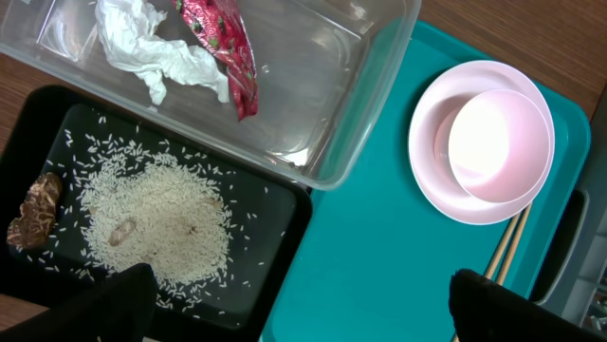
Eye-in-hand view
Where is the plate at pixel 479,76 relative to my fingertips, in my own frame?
right 201 millimetres, up 16 millimetres, forward 293 millimetres
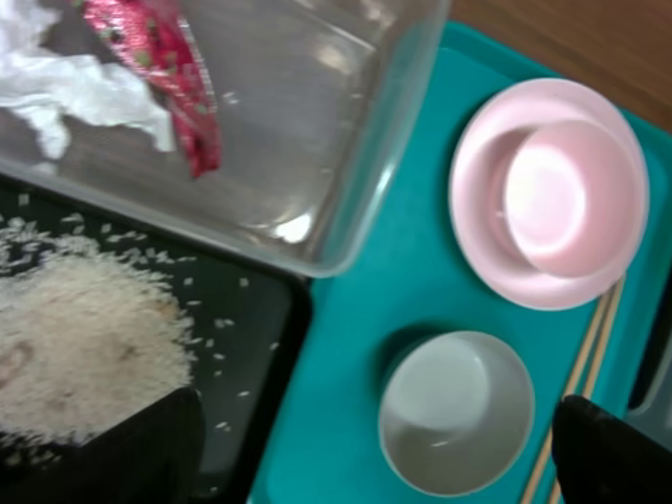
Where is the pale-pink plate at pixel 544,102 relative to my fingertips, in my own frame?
right 132 millimetres, up 17 millimetres, forward 316 millimetres
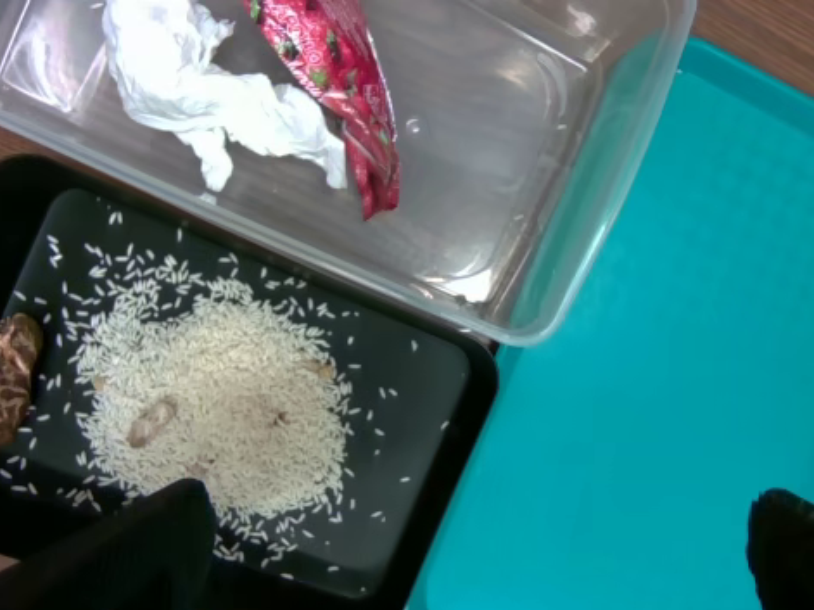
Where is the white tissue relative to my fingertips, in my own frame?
left 138 millimetres, up 45 millimetres, forward 216 millimetres
